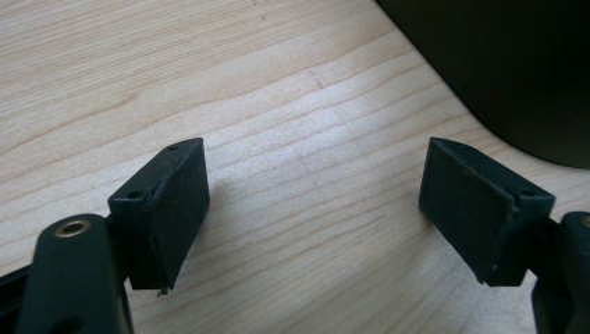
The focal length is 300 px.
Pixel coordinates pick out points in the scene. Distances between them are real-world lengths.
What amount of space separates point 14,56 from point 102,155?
6.9 centimetres

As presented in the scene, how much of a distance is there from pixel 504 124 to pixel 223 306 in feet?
0.371

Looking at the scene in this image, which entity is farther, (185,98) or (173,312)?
(185,98)

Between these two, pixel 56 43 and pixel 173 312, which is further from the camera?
pixel 56 43

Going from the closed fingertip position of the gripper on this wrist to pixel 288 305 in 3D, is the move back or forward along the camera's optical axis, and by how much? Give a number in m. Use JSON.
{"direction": "back", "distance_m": 0.018}

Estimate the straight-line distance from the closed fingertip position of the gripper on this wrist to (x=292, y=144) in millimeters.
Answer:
8

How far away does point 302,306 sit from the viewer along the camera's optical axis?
89 mm

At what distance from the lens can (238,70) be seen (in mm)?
126

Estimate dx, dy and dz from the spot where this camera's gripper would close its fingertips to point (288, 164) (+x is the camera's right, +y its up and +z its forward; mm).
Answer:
(-7, -4, 1)

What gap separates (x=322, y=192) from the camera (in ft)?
0.342

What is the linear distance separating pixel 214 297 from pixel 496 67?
0.116m

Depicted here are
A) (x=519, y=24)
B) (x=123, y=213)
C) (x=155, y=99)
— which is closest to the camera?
(x=123, y=213)

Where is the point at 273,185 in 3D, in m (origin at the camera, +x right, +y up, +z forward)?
(-0.008, -0.006, 0.105)

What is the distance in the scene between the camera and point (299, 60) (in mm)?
129

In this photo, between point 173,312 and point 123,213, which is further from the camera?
point 173,312

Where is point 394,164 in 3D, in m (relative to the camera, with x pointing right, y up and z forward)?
(0.036, 0.001, 0.109)

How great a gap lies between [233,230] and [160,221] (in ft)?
0.111

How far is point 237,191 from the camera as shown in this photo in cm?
10.4

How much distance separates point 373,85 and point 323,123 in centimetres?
2.8

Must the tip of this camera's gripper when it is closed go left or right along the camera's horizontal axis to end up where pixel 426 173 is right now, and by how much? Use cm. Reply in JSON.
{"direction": "right", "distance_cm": 3.4}

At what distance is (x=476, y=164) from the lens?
74mm

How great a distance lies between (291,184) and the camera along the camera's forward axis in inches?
4.14

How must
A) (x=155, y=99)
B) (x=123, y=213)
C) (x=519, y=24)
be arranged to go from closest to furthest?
(x=123, y=213), (x=519, y=24), (x=155, y=99)

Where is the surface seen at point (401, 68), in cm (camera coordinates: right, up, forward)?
(4.5, 4.2, 12.8)

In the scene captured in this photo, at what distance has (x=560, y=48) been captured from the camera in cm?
8.0

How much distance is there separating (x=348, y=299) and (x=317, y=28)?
11.3cm

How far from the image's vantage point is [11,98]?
11.9 centimetres
